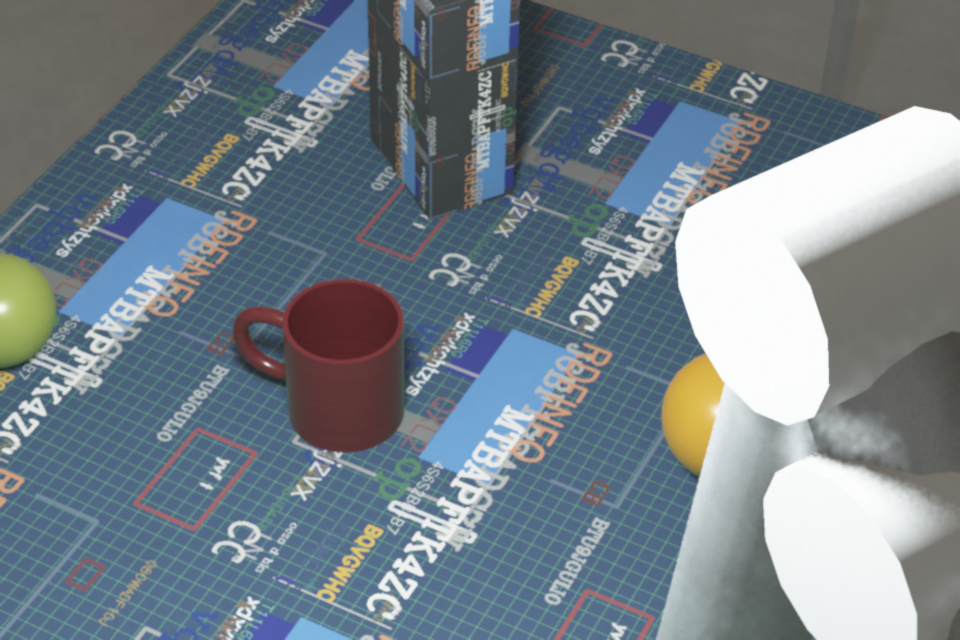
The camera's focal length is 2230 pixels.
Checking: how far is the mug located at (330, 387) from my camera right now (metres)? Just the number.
1.28

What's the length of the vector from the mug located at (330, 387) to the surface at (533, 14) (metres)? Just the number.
0.45

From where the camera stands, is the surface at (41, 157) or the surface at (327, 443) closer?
surface at (327, 443)

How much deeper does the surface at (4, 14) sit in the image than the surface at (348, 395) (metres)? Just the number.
1.52

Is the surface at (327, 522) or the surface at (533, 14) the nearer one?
surface at (327, 522)

